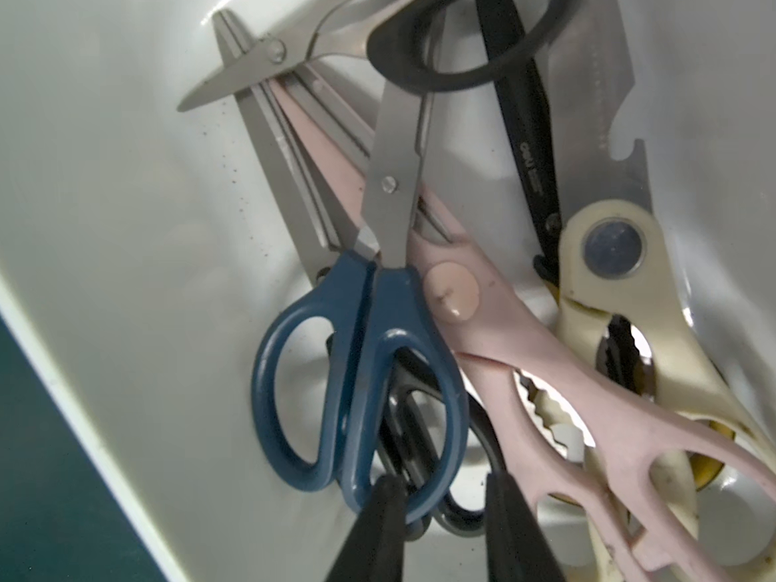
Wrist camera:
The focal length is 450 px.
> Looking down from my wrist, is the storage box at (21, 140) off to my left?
yes
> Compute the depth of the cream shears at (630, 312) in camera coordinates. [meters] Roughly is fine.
approximately 0.12 m
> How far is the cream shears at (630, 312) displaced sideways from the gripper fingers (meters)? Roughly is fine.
right by 0.05 m
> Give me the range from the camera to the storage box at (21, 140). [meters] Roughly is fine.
approximately 0.10 m
